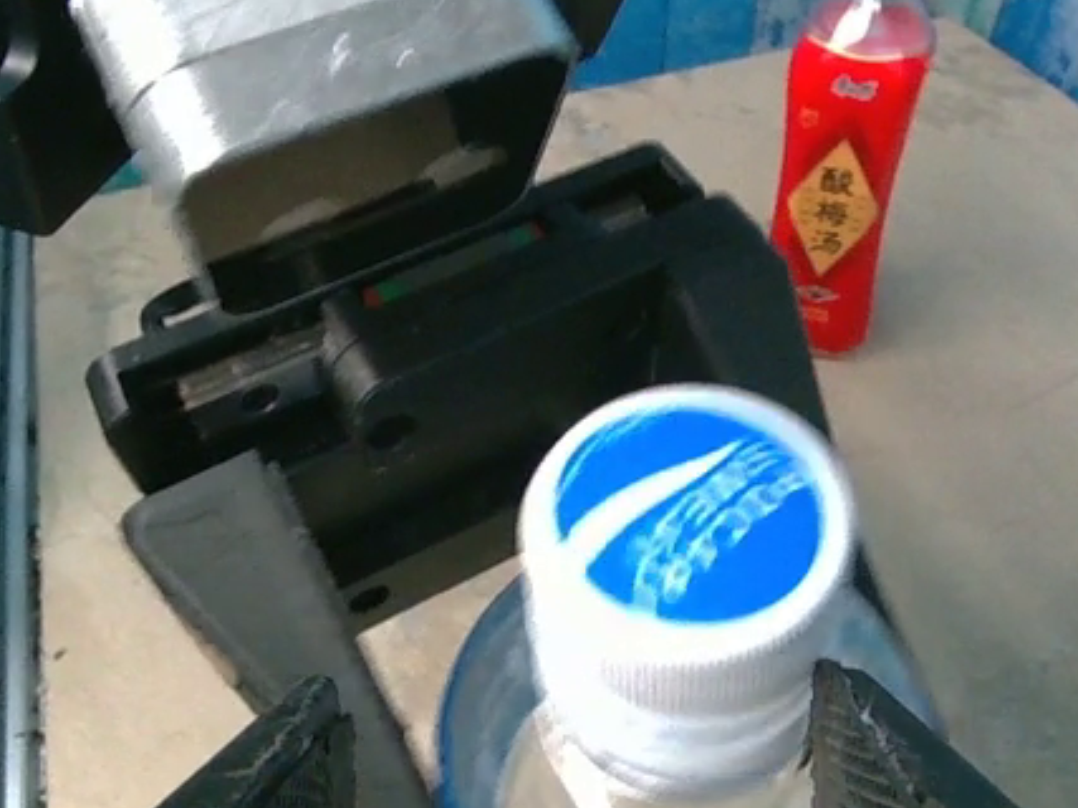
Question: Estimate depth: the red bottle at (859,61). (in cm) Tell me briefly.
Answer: The red bottle at (859,61) appears at a camera distance of 40.8 centimetres.

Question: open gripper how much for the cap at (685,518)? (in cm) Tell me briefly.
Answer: The span of the cap at (685,518) from edge to edge is 2.8 centimetres.

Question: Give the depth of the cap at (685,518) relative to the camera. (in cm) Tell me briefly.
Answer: The distance between the lens and the cap at (685,518) is 8.7 centimetres.

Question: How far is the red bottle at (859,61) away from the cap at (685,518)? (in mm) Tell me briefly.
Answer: Going straight from the red bottle at (859,61) to the cap at (685,518) covers 369 millimetres.

